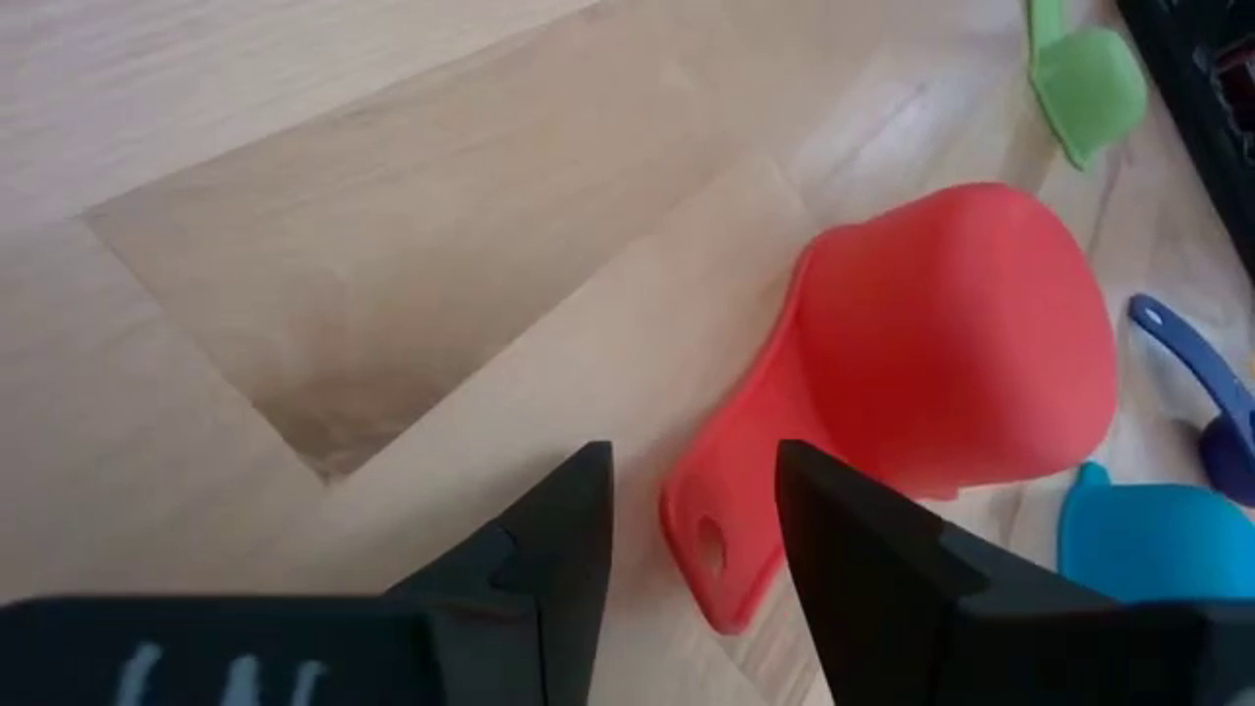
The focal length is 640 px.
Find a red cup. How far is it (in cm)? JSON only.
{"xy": [934, 369], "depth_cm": 12.0}
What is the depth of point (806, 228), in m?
0.151
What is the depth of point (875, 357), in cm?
12.8
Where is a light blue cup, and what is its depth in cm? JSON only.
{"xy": [1157, 540], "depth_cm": 18.3}
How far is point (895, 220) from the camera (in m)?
0.136
